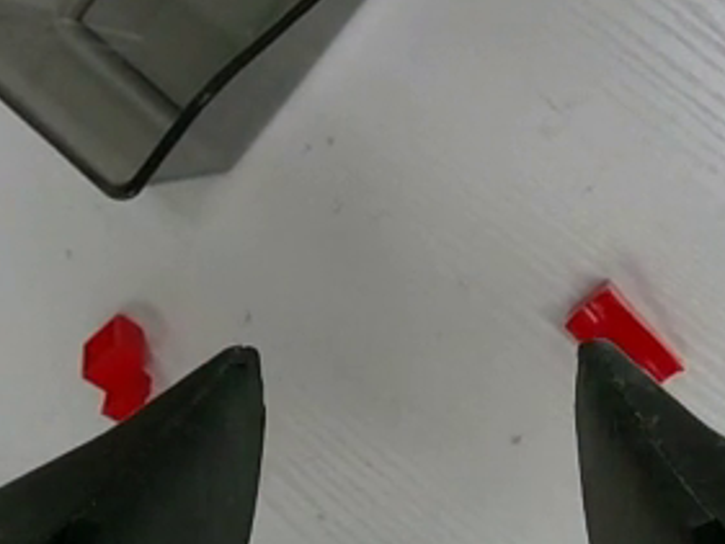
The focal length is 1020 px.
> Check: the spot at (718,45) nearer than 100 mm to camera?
No
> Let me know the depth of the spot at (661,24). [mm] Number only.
272
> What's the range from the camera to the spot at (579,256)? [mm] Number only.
285
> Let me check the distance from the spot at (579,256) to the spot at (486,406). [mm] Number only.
52
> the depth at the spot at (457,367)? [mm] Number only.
298
